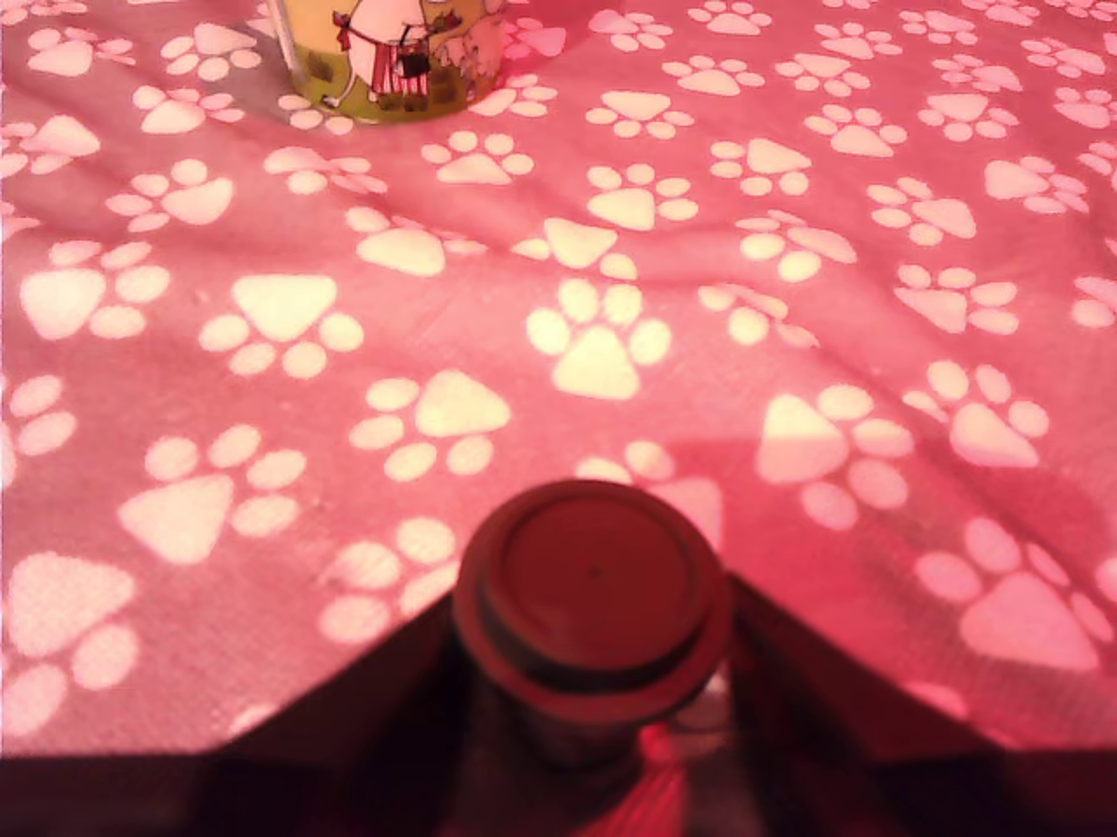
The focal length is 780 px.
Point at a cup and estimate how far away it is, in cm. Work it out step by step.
Location: (367, 60)
Edges: (287, 61), (500, 61)
Size in the image = 500 − 287 = 213 px
Physical size ≈ 6.6 cm
Depth = focal length × physical size / size in the image = 780 × 6.6 / 213 = 24.2 cm
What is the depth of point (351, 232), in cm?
19.8
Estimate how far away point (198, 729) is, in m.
0.124
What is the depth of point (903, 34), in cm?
31.7
